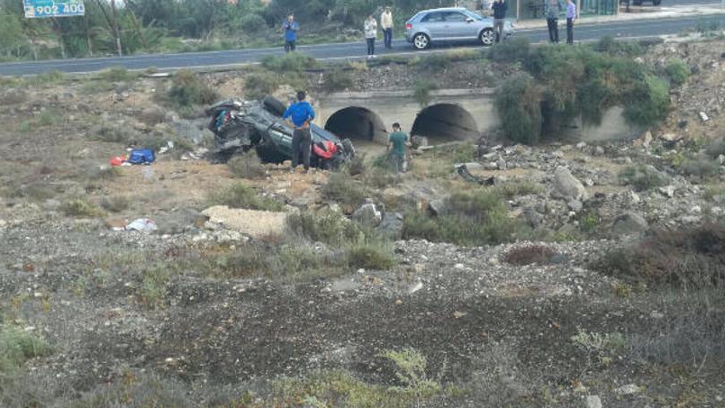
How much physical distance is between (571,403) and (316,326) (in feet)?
8.17

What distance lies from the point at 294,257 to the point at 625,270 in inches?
145

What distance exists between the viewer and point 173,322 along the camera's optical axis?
23.7 ft

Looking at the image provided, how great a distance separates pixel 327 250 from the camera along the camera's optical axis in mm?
9233

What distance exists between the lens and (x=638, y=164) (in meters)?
19.0

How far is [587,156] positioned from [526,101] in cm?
257

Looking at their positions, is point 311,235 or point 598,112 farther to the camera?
point 598,112

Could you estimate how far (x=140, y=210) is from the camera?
1231cm

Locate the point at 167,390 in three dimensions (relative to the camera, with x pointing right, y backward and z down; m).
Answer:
(-1.50, -5.75, 1.44)

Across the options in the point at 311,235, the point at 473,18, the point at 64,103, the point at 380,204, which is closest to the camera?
the point at 311,235

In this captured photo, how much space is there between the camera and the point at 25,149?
54.6 ft

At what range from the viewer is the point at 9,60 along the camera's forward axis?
33903 mm

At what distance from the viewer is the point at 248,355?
652cm

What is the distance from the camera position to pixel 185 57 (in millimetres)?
29877

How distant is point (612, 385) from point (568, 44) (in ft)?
64.1

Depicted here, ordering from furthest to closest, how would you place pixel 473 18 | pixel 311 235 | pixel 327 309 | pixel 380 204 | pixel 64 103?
pixel 473 18 → pixel 64 103 → pixel 380 204 → pixel 311 235 → pixel 327 309

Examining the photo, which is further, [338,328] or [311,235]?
[311,235]

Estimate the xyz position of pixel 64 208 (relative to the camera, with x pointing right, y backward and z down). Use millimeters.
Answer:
(-4769, -11914, 72)

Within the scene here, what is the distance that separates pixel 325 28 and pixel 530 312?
42639 millimetres

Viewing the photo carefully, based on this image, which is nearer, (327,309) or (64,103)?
(327,309)

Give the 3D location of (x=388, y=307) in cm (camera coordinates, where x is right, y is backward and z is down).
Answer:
(26, -735, 102)

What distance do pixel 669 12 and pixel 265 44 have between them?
18833 millimetres

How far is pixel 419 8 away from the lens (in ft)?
148
